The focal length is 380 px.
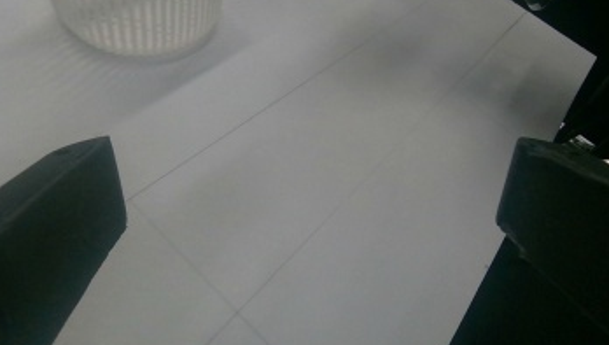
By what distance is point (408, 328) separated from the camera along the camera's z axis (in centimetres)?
23.5

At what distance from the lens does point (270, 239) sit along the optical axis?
0.238 m

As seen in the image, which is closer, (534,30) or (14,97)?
(14,97)

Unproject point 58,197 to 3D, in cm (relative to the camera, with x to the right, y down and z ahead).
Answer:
(-4.3, 0.4, 6.4)

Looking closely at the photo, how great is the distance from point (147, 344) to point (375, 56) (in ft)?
1.021

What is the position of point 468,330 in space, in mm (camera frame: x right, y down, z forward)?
(106, 103, 248)

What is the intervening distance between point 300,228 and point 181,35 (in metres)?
0.167

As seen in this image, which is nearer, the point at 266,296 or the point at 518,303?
the point at 266,296

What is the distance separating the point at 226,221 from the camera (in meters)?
0.234

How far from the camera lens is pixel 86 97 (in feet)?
0.820

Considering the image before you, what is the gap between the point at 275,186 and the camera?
26.0cm

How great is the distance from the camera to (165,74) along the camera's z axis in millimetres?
281

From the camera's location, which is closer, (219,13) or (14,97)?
(14,97)

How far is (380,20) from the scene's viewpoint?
0.410 meters

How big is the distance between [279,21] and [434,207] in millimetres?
216

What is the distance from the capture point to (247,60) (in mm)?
317

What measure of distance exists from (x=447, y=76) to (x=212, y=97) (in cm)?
24.3
